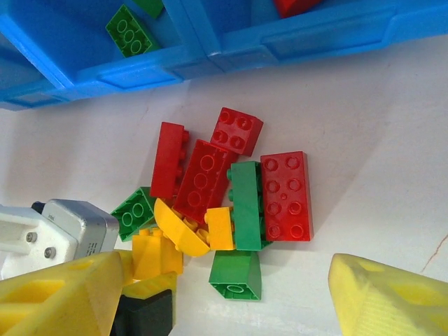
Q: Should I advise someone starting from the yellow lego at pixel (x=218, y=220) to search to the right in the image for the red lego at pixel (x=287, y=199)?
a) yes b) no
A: a) yes
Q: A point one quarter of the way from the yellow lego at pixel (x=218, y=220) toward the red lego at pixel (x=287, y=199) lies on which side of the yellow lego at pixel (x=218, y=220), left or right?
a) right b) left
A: a) right
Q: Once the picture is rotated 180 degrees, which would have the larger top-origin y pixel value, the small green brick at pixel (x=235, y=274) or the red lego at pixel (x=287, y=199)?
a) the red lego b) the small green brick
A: a) the red lego
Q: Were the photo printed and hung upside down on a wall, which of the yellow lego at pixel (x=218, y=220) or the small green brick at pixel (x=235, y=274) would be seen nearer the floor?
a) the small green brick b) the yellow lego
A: b) the yellow lego
